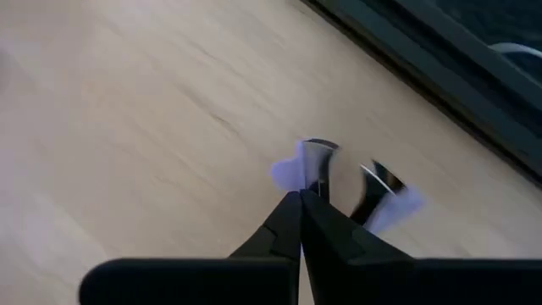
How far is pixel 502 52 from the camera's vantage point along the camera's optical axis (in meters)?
0.099

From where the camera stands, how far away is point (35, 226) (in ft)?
0.498

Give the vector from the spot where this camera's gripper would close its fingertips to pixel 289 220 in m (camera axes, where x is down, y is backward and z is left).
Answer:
(0.000, 0.032, 0.006)

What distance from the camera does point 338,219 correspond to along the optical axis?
7.8 centimetres

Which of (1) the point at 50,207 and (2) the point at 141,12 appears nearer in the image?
(2) the point at 141,12

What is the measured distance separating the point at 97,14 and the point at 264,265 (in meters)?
0.153

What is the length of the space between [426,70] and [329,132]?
0.043 meters

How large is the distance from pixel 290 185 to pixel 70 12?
5.44 inches

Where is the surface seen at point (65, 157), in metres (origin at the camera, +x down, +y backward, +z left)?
(0.001, -0.144, 0.109)

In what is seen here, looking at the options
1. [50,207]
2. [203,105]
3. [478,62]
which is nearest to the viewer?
[478,62]

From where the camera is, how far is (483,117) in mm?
102

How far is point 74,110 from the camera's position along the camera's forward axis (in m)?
0.140

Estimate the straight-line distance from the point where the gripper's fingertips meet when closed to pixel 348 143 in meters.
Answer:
0.033

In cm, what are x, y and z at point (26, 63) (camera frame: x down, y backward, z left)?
(-4.8, -14.3, 12.9)

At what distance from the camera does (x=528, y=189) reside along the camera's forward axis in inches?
4.19

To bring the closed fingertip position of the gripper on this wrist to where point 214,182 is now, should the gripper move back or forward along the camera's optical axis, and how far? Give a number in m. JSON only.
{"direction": "forward", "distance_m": 0.021}

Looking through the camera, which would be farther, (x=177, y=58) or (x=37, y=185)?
(x=37, y=185)

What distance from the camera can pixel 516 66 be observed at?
9.4 centimetres

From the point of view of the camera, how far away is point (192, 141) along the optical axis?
13.0 centimetres

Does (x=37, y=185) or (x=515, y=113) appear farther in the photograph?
(x=37, y=185)

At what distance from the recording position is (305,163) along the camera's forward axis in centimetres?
12.1

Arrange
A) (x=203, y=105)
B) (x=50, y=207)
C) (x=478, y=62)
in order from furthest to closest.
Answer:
(x=50, y=207) > (x=203, y=105) > (x=478, y=62)

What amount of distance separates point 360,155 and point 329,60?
4.2 cm

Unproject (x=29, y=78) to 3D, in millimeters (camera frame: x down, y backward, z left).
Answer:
(-40, -143, 128)

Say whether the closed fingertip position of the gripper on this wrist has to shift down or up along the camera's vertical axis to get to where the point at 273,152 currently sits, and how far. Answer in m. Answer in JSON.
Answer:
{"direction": "up", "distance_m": 0.019}

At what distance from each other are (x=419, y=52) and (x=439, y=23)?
1.1 cm
